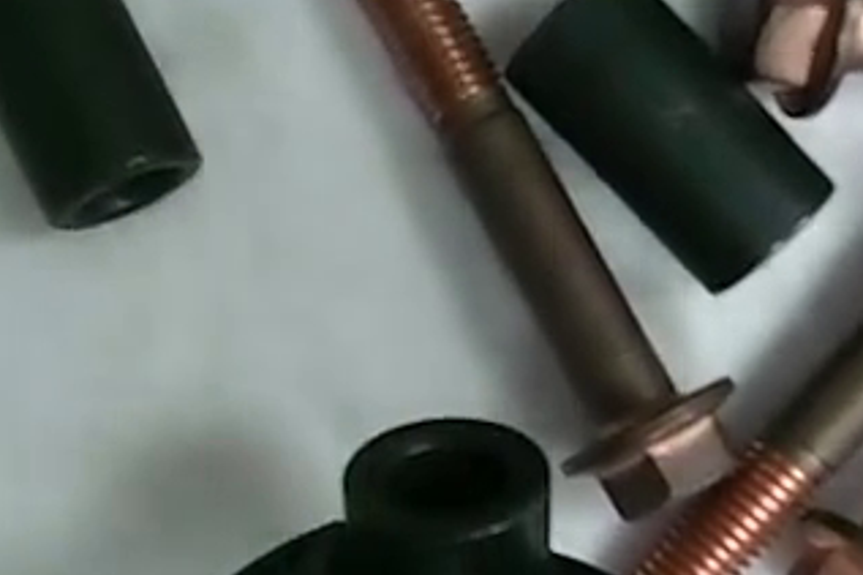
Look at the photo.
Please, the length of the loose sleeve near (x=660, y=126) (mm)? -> 35 mm.
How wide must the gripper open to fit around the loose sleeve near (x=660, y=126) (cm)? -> 1.7 cm.
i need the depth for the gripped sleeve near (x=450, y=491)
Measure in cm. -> 12.5 cm.
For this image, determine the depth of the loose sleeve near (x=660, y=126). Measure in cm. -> 13.3 cm.
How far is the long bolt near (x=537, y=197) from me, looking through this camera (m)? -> 0.139 m.
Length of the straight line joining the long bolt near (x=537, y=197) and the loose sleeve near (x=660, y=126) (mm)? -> 16 mm.
